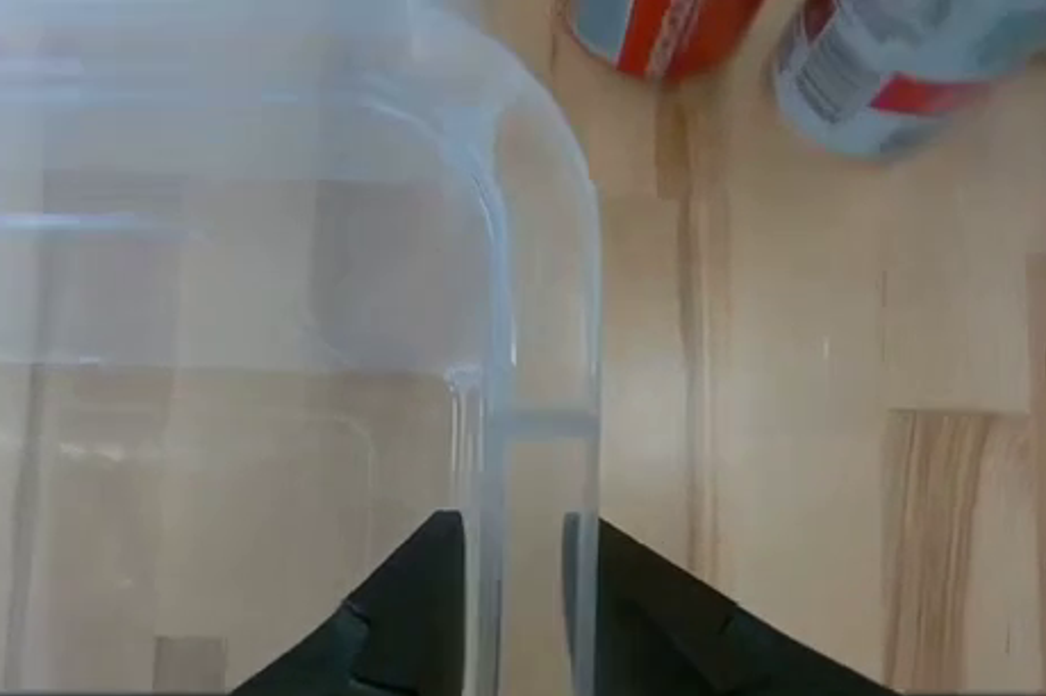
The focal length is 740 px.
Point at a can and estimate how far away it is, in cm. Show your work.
Location: (662, 39)
Edges: (576, 39), (740, 39)
Size in the image = 740 - 576 = 164 px
Actual size: about 4.8 cm
Distance = focal length * actual size / size in the image = 740 * 4.8 / 164 = 21.7 cm
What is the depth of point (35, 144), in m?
0.249
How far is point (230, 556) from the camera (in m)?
0.232
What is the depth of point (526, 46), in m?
0.240
